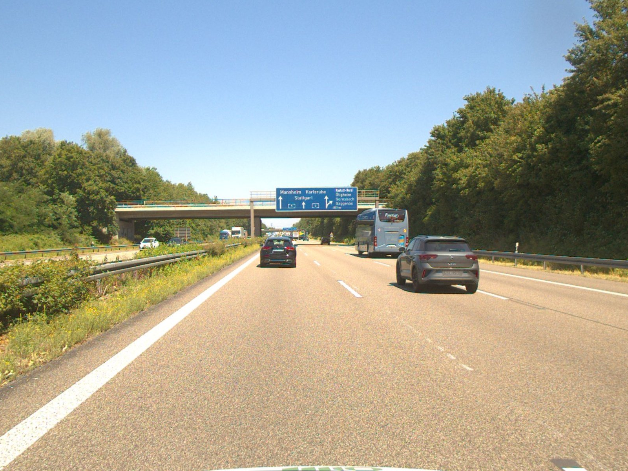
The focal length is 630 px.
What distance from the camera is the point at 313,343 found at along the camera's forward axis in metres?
9.14

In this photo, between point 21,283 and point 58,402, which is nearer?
point 58,402

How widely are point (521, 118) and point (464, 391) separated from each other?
47399mm

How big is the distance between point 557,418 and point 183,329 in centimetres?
634

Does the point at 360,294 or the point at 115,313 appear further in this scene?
the point at 360,294

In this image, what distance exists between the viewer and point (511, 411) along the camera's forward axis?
5742 mm

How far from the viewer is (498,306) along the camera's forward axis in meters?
14.5

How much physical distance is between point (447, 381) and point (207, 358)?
9.72ft

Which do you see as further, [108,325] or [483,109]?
[483,109]

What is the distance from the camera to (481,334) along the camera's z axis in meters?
10.3

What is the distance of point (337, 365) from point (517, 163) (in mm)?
42582

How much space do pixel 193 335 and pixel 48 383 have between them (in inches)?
131

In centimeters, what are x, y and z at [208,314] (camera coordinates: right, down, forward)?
(-206, 148, 1232)

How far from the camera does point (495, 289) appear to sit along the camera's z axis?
1912cm

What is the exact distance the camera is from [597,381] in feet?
22.8

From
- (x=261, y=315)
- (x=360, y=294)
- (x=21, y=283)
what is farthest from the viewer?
(x=360, y=294)

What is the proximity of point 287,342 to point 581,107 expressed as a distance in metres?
37.3

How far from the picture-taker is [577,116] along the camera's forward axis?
132 ft

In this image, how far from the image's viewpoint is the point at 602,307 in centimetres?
1451

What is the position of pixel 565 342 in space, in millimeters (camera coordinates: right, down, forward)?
(3700, 1510, 9452)

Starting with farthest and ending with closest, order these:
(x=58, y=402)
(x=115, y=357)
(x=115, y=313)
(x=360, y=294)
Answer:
(x=360, y=294) > (x=115, y=313) > (x=115, y=357) > (x=58, y=402)

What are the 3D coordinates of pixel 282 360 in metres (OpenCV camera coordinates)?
(-0.39, 1.48, 7.87)

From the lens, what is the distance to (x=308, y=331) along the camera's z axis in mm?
10277
